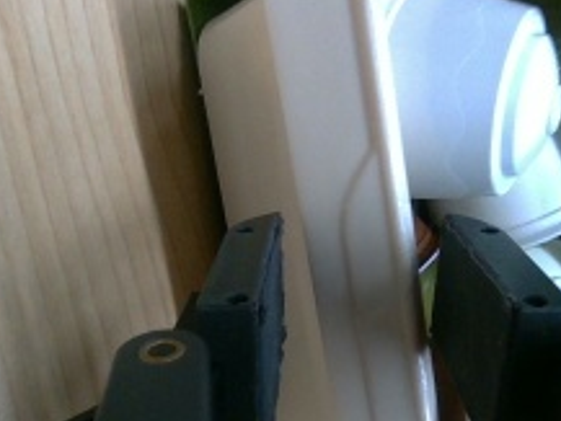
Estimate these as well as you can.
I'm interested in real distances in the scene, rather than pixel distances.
I want to know how far the spot at pixel (352, 174) is from the spot at pixel (381, 78).
0.6 inches.
Can you tell how far the spot at pixel (381, 78) is from the camera?
3.3 inches.
What's the z-distance of the spot at pixel (386, 386) from the camera?
3.5 inches.
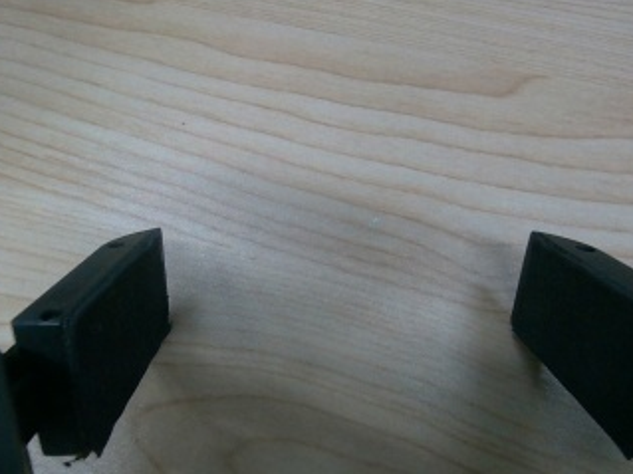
I want to know how far the spot at pixel (356, 64) is from the spot at pixel (147, 348).
4.2 inches.
Can you tell how far the spot at pixel (546, 250) is from the camera?
3.2 inches.
What's the z-distance of the spot at pixel (330, 116) from the camera?
5.1 inches.
